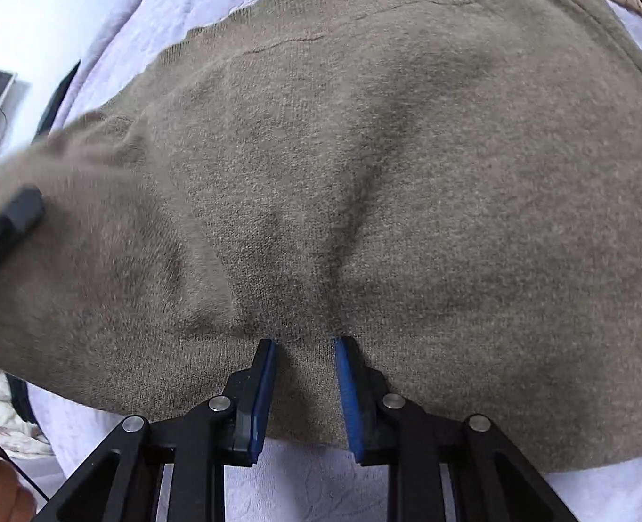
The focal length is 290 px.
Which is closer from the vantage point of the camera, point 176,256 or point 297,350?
point 297,350

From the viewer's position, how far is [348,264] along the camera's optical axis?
0.113 meters

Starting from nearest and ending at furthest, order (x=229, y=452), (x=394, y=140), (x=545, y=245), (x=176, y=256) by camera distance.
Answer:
(x=229, y=452) → (x=545, y=245) → (x=394, y=140) → (x=176, y=256)

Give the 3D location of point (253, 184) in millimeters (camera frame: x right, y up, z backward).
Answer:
(-31, 36, -132)

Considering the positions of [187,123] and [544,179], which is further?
[187,123]

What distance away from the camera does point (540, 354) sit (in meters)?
0.083

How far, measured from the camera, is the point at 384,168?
0.115 metres

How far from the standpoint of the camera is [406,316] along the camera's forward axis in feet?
0.343

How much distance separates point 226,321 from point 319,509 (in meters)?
0.094

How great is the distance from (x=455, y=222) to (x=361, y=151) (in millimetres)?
48

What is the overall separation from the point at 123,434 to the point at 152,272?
0.332 feet

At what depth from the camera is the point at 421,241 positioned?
10.4 centimetres

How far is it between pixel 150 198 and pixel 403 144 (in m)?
0.147

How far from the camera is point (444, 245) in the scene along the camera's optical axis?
10.1 cm

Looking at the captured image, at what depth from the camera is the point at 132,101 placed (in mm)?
191

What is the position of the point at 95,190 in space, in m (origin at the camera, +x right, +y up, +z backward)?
(-0.156, 0.053, -0.155)

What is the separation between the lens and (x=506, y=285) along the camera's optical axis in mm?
93

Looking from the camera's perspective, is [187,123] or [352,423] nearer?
[352,423]

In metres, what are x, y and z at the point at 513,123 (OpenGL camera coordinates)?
(0.088, 0.063, -0.100)

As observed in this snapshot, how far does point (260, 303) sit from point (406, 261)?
6.1 cm

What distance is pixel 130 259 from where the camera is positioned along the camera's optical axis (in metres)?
0.142

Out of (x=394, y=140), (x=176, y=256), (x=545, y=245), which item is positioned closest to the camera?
(x=545, y=245)

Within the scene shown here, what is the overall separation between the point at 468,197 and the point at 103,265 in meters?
0.195
